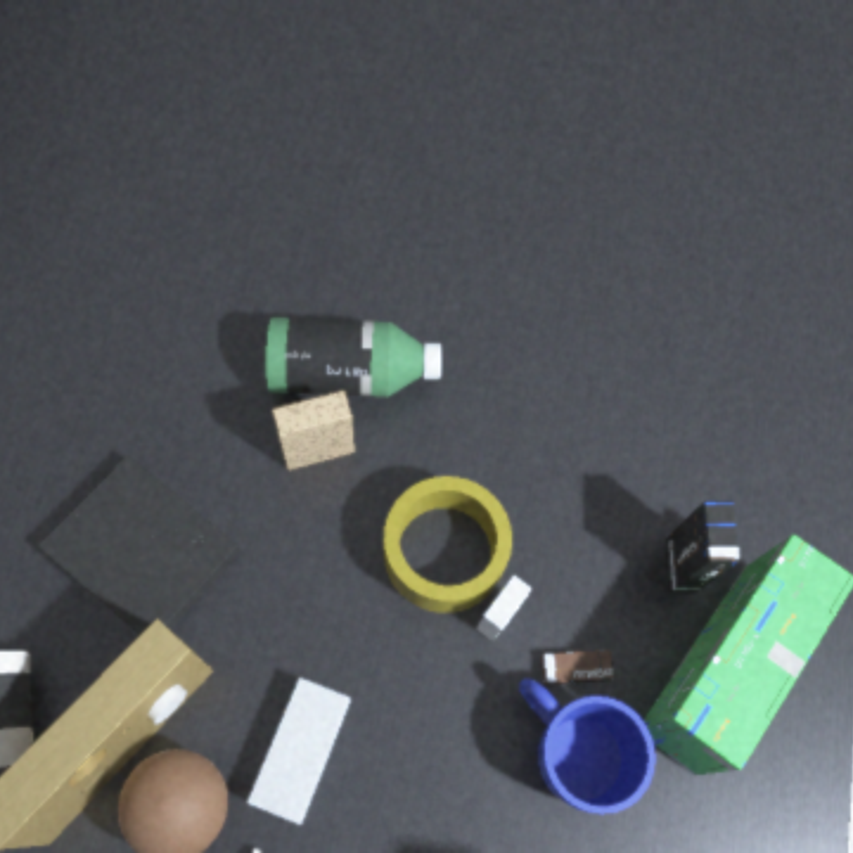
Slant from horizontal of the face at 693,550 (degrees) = 90
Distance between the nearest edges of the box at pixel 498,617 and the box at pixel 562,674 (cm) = 3.7
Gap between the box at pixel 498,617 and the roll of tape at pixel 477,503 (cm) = 0.8
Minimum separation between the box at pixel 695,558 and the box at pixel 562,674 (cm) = 7.3
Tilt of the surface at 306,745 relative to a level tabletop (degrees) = 0
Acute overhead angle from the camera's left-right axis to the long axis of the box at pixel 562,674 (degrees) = 4
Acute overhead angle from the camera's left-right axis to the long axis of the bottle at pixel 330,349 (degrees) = 1
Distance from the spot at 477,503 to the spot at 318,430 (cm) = 13.7
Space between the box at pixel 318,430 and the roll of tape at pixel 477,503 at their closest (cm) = 6.5
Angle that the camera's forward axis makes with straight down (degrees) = 22
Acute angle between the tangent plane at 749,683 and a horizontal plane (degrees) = 0
